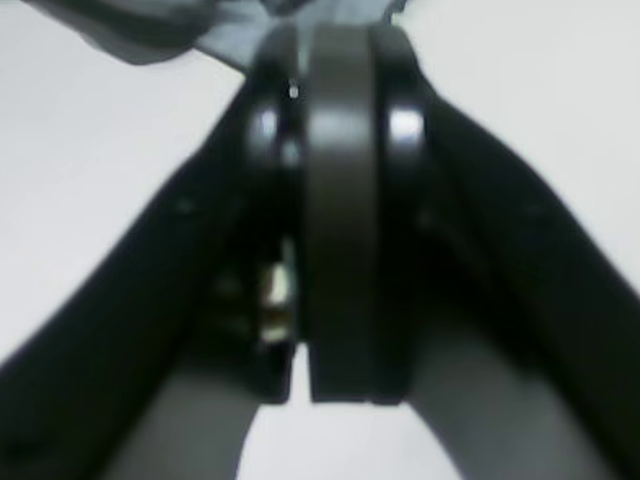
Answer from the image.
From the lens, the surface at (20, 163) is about 341 millimeters away.
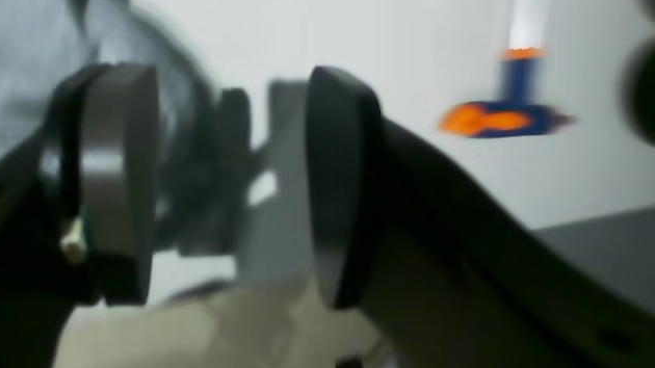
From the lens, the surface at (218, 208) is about 310 millimeters away.
